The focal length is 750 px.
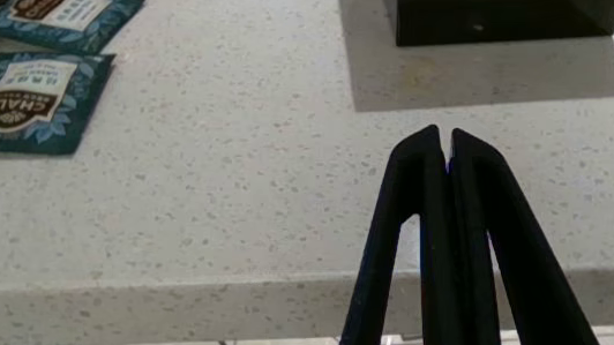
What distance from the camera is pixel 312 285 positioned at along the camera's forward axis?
286 mm

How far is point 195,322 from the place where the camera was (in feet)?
0.980

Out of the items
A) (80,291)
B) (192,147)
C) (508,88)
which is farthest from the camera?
(508,88)

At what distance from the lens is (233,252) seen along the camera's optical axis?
300 millimetres

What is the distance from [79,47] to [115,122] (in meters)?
0.061

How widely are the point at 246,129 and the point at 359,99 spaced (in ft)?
0.199

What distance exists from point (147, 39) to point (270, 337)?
20.8 cm

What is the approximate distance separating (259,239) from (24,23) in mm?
208

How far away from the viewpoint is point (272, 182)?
333 mm

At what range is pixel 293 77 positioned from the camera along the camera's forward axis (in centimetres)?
40.4

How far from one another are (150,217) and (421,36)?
0.618ft

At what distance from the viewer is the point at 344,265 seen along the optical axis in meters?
0.289

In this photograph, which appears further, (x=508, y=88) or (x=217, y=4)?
(x=217, y=4)

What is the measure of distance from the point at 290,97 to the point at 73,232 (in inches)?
5.10

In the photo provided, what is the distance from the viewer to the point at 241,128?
1.206 feet

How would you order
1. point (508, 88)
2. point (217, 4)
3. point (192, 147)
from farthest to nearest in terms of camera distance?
point (217, 4) > point (508, 88) > point (192, 147)

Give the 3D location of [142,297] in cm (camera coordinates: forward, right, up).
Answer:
(29.0, -6.1, -4.7)

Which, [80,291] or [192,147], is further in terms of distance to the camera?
[192,147]

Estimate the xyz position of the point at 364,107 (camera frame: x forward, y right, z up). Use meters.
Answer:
(0.378, 0.030, 0.032)

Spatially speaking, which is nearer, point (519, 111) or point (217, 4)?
point (519, 111)

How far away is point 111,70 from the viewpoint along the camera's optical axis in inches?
16.15

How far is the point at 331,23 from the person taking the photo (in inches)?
17.63

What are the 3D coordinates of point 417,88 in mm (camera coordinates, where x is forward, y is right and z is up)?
(392, 59, 44)
